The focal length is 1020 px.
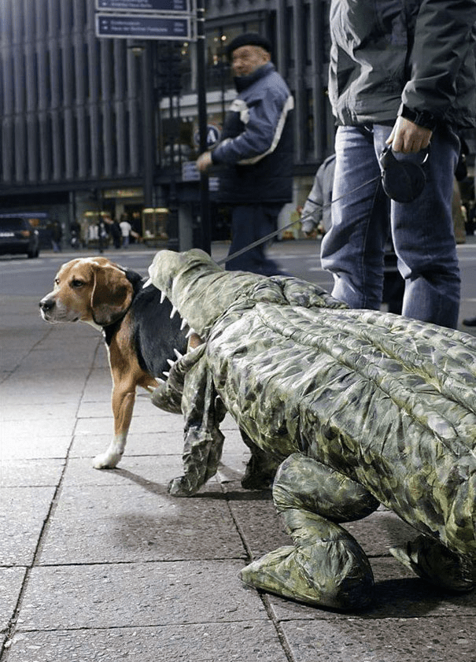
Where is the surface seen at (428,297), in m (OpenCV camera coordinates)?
(0.79, -0.14, 4.20)

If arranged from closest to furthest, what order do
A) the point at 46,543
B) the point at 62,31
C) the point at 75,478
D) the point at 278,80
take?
the point at 46,543 < the point at 75,478 < the point at 278,80 < the point at 62,31

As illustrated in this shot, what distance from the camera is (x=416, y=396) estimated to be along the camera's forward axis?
2.05 m

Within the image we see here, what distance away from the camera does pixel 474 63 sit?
4102 millimetres

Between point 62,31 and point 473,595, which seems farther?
point 62,31

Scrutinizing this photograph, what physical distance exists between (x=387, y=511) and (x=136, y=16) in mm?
12483

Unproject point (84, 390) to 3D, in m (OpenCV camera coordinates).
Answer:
(-0.86, 0.34, 5.71)

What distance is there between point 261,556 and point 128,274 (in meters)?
1.33

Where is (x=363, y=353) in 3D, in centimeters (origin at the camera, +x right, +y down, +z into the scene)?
(28, 5, 224)

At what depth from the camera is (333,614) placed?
227cm

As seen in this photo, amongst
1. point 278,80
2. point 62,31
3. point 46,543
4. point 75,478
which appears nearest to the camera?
point 46,543

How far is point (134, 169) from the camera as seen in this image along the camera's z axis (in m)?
63.0

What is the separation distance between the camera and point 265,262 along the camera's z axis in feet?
25.1

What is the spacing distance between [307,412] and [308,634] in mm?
470

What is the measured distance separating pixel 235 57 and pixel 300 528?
568 cm

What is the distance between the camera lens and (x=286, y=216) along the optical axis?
192 ft

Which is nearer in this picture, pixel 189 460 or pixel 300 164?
pixel 189 460

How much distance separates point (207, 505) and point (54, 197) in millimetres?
68262

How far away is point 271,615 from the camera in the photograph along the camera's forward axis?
227cm

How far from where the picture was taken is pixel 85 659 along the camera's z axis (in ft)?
6.64

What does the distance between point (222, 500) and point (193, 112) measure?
56.4 metres

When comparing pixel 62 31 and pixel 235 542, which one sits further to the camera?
pixel 62 31

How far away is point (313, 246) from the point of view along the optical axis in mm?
39219
